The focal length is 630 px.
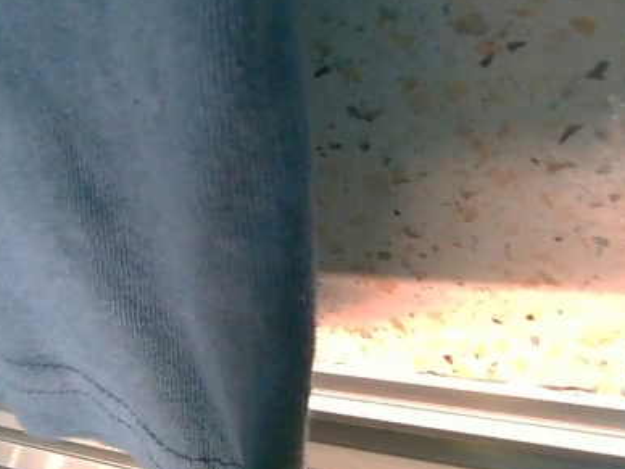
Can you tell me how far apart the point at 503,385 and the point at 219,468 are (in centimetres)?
5.6

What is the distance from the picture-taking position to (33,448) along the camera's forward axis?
21.1cm

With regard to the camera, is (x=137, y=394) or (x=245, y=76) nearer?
(x=245, y=76)

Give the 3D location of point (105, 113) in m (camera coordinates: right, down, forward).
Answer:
(-0.032, -0.018, 0.095)

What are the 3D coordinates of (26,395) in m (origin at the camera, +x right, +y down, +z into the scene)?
(-0.065, 0.037, 0.137)

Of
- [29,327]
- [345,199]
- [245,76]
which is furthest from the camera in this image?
[29,327]

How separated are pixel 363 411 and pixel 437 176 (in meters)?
0.064

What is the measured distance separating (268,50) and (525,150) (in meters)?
0.039

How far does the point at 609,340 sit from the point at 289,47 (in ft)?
0.237

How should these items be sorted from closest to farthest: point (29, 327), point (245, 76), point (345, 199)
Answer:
point (245, 76), point (345, 199), point (29, 327)

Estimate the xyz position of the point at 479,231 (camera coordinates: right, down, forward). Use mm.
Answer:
(26, 0, 102)

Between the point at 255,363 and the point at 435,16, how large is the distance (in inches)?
2.08

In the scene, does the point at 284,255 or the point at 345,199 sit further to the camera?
the point at 345,199

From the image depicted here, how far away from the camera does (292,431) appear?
8.9 cm

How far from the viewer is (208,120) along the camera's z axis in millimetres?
81

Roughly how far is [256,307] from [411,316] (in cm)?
4.0

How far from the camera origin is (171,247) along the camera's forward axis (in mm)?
98

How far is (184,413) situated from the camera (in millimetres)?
114

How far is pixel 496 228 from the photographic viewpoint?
10.1 cm

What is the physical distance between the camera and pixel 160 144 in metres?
0.090

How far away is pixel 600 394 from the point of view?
0.115m

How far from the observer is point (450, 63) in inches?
3.47
